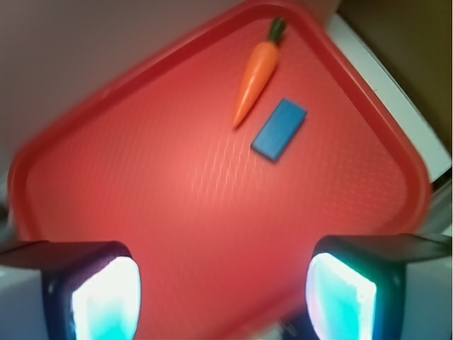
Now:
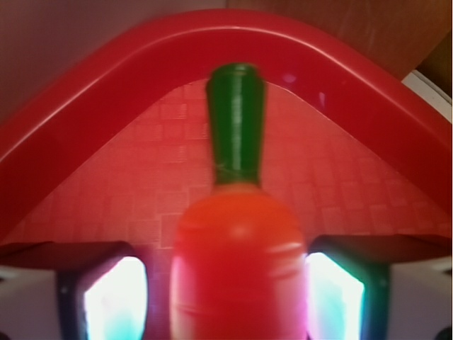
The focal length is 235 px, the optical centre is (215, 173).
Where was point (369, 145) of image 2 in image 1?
[310, 46]
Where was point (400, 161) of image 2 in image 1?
[317, 52]
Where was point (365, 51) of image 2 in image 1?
[315, 16]
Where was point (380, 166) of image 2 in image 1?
[311, 53]
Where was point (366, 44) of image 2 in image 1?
[315, 14]
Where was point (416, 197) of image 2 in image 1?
[320, 64]
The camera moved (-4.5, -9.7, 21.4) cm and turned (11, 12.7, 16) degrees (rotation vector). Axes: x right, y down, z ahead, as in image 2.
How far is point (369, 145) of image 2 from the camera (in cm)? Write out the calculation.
In image 1: (310, 46)
Lens distortion: too large to triangulate
Depth: about 8.1 cm
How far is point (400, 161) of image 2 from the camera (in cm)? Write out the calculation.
In image 1: (317, 52)
Lens distortion: too large to triangulate
Depth: about 7.7 cm
